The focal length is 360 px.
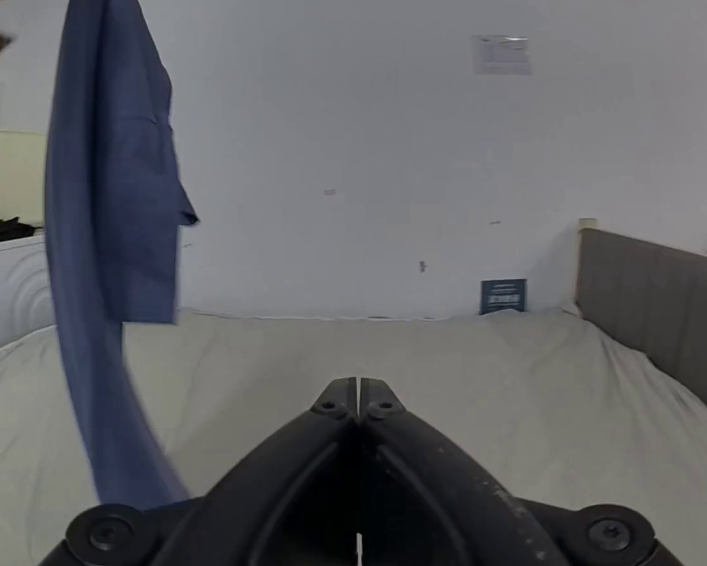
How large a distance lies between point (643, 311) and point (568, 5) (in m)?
1.201

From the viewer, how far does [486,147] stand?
1171 millimetres

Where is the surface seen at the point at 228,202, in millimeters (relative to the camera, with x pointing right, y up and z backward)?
(-500, 309, -1364)

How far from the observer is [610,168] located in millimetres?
1102

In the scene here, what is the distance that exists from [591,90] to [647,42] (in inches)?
16.53

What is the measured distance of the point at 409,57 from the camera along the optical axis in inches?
44.55

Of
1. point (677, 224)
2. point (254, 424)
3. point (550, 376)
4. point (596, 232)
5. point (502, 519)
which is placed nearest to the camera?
point (502, 519)

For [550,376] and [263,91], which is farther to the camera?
[263,91]

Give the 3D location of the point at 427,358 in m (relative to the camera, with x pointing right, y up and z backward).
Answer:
(0.194, -0.204, -0.940)

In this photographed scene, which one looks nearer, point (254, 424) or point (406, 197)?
point (254, 424)

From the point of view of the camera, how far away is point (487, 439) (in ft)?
1.940

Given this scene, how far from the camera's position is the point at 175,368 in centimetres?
89.0

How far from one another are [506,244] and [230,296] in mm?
1104

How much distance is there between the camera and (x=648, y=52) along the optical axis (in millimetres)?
939

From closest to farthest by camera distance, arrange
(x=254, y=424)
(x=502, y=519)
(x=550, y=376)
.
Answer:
1. (x=502, y=519)
2. (x=254, y=424)
3. (x=550, y=376)

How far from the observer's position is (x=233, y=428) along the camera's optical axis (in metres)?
0.662

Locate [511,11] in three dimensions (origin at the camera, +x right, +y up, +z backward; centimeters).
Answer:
(60.7, 101.1, -101.7)

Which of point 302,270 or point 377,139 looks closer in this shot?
point 377,139

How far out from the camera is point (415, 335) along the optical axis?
43.67 inches

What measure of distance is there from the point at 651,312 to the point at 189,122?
170.2 centimetres

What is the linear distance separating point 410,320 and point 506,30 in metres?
1.146

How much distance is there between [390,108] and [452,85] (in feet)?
0.806

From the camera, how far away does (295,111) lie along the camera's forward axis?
1.240m
